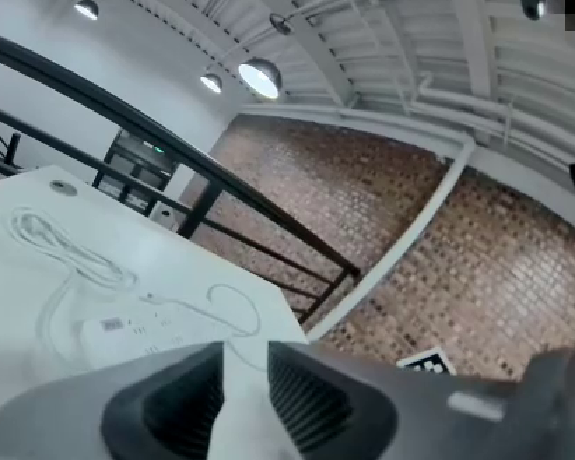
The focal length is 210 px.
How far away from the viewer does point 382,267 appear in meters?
1.71

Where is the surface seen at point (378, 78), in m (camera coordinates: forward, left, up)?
(2.286, -1.193, 1.828)

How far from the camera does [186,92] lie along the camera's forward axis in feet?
13.88

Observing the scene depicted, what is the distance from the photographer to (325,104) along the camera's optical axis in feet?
10.94

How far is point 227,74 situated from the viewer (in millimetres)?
4551

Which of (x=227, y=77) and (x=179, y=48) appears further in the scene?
(x=227, y=77)

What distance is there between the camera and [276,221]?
109.7 cm

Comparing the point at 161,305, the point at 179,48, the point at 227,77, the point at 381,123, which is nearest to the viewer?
the point at 161,305

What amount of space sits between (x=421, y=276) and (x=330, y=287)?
74.8 centimetres

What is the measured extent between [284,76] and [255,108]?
1.23 meters

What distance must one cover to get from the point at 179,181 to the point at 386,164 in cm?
503.5

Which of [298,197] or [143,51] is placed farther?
[143,51]

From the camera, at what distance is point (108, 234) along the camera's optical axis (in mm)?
312

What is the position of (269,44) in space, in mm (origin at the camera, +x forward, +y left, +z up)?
(2756, 131, 2965)

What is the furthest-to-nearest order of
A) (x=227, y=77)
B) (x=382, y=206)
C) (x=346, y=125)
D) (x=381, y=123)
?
(x=227, y=77) > (x=346, y=125) > (x=381, y=123) > (x=382, y=206)

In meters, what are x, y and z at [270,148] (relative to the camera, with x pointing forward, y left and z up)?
(3.601, 0.259, 1.434)

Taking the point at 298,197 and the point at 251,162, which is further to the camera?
the point at 251,162

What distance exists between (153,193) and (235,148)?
4.15 m

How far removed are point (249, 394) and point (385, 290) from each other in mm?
1738

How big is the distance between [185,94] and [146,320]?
5732mm

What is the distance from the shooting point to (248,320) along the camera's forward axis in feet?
1.42

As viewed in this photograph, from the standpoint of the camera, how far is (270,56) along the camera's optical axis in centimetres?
308.4

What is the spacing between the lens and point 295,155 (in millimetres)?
3129
